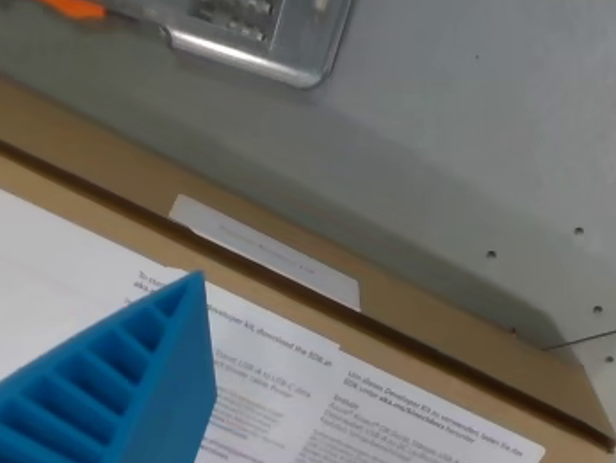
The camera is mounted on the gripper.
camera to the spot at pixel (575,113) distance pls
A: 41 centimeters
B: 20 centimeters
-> A
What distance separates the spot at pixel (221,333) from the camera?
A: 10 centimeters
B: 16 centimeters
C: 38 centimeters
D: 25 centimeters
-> C
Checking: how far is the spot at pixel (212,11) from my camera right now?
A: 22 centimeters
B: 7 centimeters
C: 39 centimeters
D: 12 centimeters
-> C
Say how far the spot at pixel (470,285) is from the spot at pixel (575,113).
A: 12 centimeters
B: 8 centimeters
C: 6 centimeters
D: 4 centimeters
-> B
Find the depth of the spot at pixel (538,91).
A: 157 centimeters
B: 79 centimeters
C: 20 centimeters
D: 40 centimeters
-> D
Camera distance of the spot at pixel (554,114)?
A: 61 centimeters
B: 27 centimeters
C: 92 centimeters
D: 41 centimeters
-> D
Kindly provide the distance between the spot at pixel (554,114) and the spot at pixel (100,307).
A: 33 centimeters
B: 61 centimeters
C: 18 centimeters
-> C
